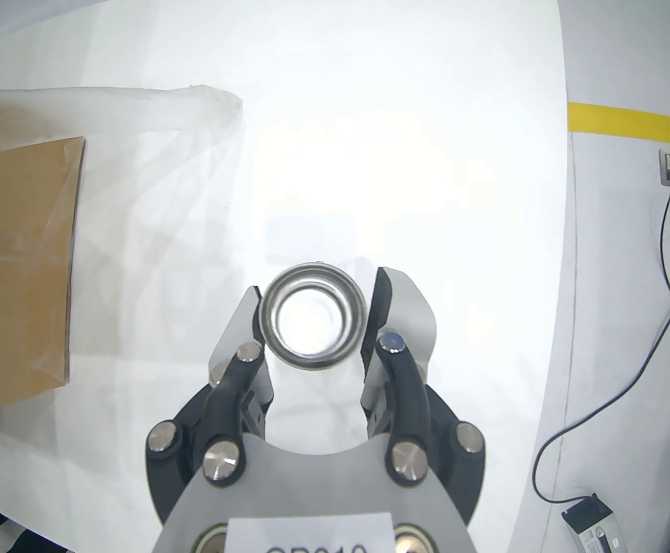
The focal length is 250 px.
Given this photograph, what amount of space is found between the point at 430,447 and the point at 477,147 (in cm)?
19.6

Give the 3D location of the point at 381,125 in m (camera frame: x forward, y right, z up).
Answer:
(0.184, 0.039, 0.112)

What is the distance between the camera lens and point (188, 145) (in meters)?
0.20

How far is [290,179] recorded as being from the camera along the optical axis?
193 mm

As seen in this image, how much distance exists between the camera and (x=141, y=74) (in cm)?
20.5

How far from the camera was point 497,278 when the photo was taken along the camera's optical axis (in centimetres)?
17.6

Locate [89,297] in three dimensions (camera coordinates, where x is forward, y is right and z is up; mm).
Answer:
(216, -214, -19)

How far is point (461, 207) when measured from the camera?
17.8cm

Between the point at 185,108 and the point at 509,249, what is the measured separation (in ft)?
0.92

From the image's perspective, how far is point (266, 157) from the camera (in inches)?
7.67

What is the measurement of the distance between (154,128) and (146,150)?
2.0 cm

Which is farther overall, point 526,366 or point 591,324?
point 591,324

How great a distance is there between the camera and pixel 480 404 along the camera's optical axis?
17.9 centimetres

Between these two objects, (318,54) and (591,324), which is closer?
(318,54)

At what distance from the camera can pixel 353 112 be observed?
0.19 metres

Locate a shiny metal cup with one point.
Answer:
[314,363]
